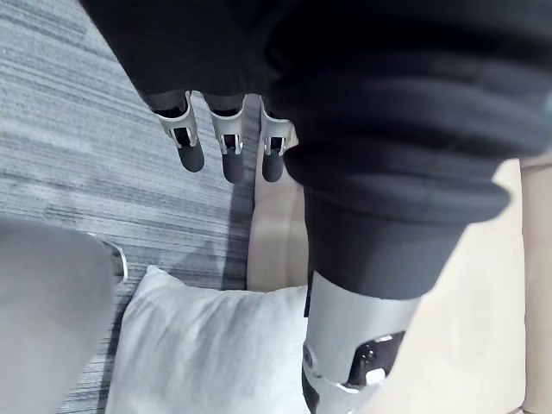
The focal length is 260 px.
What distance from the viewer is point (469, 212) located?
0.211 ft

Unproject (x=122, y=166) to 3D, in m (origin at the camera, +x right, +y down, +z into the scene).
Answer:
(-0.304, -0.093, 0.494)

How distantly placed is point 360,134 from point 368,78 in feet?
0.04

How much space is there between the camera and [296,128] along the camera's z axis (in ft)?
0.24

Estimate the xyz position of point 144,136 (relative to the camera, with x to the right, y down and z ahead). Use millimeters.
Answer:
(-275, -156, 519)

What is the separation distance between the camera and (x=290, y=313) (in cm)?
32.0

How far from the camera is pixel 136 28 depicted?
6.1 cm

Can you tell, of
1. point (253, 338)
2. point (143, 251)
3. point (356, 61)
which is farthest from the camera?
point (143, 251)

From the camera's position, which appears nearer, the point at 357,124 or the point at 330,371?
the point at 357,124

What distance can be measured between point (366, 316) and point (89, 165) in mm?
553

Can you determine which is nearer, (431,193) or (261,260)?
(431,193)

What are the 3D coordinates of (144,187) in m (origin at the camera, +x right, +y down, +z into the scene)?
(-0.270, -0.054, 0.508)

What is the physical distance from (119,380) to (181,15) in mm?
542

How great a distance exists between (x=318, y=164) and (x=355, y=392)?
0.08 meters

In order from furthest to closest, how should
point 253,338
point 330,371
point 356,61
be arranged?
point 253,338
point 330,371
point 356,61

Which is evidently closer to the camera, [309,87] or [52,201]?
[309,87]

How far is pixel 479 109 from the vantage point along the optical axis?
2.15 inches

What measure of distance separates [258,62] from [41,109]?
57.1 cm

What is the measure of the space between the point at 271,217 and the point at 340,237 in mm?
520

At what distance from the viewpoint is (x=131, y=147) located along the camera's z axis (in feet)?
1.66

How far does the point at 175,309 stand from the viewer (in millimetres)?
441

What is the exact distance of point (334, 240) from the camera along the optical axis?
0.242 ft

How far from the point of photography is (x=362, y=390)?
87 millimetres
